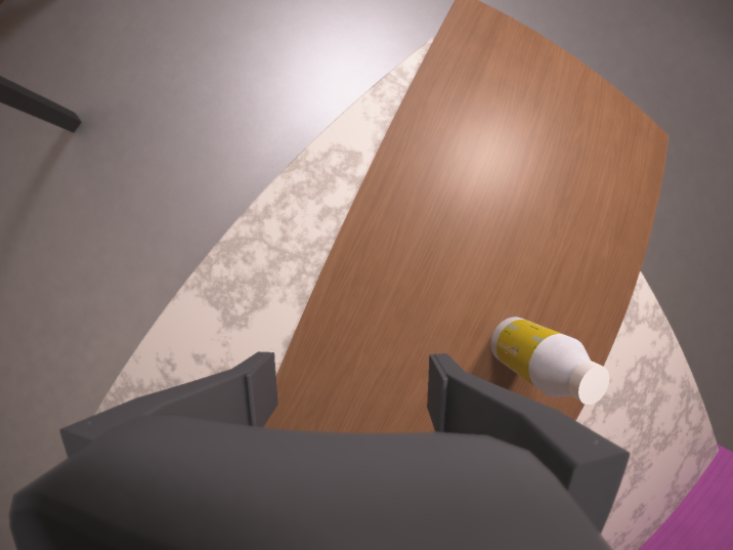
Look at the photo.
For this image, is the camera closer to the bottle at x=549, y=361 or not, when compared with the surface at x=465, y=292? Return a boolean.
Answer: True
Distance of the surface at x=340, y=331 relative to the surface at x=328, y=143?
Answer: 18.6 cm.
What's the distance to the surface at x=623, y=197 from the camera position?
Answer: 34.2 cm.
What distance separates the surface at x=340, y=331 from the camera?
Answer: 33.6 cm.
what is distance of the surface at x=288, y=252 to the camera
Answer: 33.2 cm.
